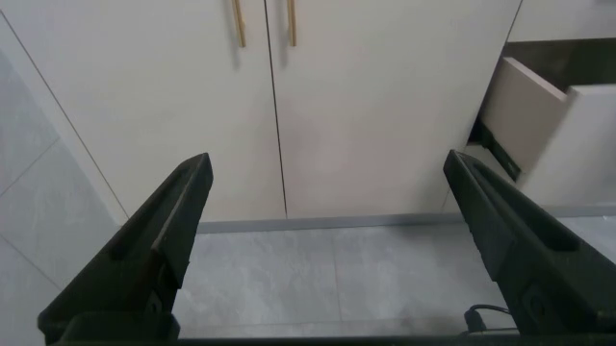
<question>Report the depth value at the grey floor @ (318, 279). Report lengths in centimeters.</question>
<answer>86.1 cm.</answer>
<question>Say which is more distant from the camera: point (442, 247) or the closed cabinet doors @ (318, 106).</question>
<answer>Point (442, 247).</answer>
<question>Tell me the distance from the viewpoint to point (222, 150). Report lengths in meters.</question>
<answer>0.679 m.</answer>
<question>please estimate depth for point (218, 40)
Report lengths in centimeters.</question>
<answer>52.2 cm.</answer>
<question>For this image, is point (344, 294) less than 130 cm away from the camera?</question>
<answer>Yes.</answer>
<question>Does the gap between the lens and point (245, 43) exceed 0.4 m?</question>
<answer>Yes.</answer>
